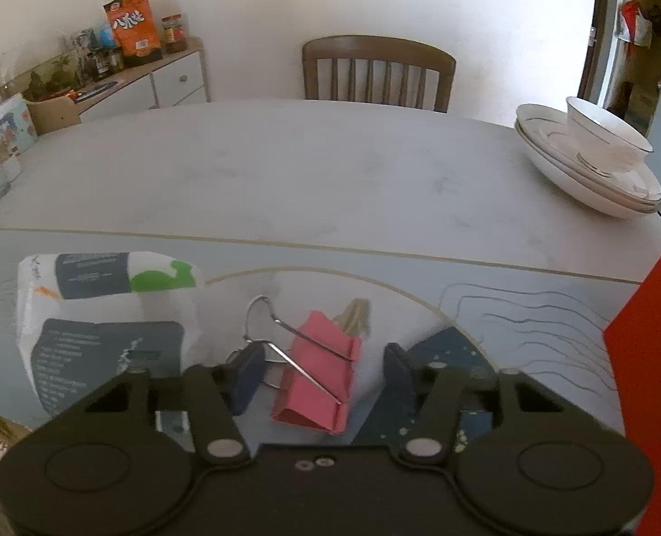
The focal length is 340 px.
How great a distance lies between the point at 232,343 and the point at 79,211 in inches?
9.69

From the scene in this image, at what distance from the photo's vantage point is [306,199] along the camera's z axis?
26.8 centimetres

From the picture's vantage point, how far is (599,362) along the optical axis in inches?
6.21

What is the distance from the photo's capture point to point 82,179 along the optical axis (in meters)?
0.319

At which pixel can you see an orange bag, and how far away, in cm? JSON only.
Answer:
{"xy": [132, 29], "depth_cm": 68.3}

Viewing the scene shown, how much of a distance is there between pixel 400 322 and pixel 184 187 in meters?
0.229

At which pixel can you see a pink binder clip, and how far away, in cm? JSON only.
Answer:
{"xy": [317, 379], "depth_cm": 14.3}

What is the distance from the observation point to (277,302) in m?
0.196

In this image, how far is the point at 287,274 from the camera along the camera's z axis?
211 millimetres

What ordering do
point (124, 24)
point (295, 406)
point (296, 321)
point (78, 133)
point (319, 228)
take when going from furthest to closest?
point (124, 24)
point (78, 133)
point (319, 228)
point (296, 321)
point (295, 406)

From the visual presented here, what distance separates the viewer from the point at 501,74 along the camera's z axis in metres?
0.848

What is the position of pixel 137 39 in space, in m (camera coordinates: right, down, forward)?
(-0.577, -0.690, 0.711)

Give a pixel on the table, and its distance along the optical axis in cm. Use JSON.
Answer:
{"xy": [310, 168], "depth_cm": 30.1}

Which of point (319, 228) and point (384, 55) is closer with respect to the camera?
point (319, 228)

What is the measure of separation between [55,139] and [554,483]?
2.507 feet

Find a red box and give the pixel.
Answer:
(654, 357)

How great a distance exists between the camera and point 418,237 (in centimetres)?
23.6

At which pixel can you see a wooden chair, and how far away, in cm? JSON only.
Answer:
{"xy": [379, 49], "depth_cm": 82.3}

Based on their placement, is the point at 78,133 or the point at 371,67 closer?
the point at 78,133

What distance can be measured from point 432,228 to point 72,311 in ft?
0.775

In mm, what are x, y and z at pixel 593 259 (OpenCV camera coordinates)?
(223, -8, 222)

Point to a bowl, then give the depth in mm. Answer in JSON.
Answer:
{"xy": [589, 159], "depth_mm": 262}

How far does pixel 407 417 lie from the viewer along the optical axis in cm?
14.7
